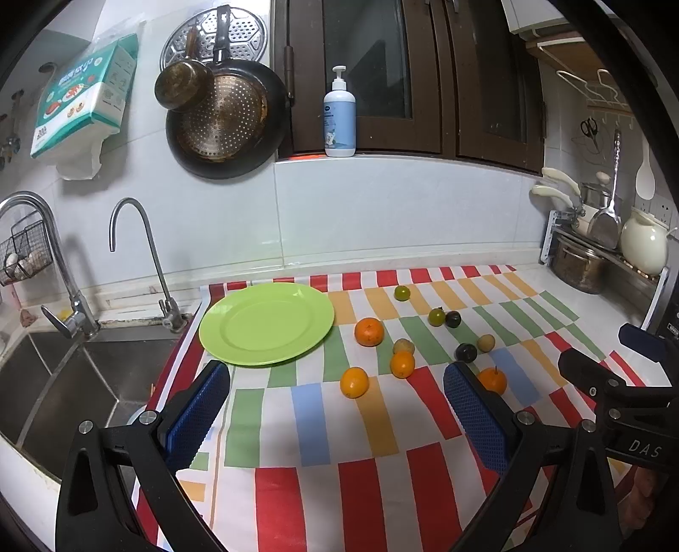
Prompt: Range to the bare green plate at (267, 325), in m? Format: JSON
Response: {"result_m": 0.404}

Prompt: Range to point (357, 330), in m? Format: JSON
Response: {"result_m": 0.353}

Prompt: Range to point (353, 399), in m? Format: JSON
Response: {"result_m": 0.277}

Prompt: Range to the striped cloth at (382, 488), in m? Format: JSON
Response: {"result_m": 0.179}

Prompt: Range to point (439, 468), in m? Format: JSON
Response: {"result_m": 0.189}

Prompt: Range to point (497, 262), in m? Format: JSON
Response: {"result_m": 0.570}

